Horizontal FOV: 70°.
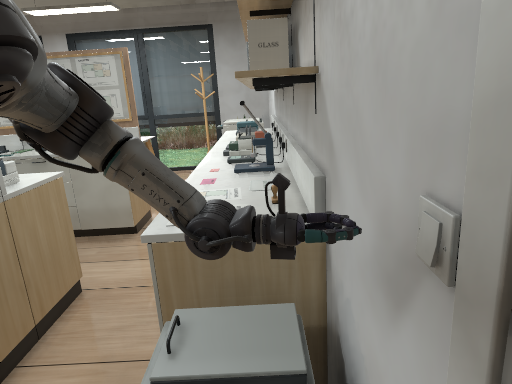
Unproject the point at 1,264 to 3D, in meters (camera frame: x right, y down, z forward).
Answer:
(-1.335, 0.380, 1.900)

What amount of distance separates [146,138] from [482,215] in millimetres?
6088

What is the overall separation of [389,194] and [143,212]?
3748 millimetres

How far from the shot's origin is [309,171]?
1.289m

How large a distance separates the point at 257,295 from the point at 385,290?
71.6cm

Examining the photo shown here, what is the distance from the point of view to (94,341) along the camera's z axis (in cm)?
212.9

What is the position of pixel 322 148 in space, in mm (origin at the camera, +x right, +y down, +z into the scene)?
(225, -147, 1225)

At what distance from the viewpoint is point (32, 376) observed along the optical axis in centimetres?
188.3

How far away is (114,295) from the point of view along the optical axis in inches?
103.23

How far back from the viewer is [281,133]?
8.622 ft

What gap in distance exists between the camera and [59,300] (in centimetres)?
240.9

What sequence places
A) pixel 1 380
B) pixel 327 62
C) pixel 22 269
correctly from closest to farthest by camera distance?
pixel 327 62 < pixel 1 380 < pixel 22 269

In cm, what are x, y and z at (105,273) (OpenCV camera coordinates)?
(-123.4, 66.8, 297.0)

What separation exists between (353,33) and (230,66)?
6.082 metres

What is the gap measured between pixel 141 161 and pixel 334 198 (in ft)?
2.431

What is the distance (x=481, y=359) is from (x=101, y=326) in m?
2.369

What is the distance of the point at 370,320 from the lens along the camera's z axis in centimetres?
76.3

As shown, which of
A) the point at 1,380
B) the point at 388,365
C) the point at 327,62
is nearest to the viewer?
the point at 388,365

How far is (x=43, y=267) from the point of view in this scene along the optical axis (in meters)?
2.256

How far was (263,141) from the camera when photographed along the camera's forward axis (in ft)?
6.927

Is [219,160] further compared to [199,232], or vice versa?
[219,160]

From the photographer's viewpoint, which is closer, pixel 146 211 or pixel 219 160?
pixel 219 160

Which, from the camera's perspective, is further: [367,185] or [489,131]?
[367,185]
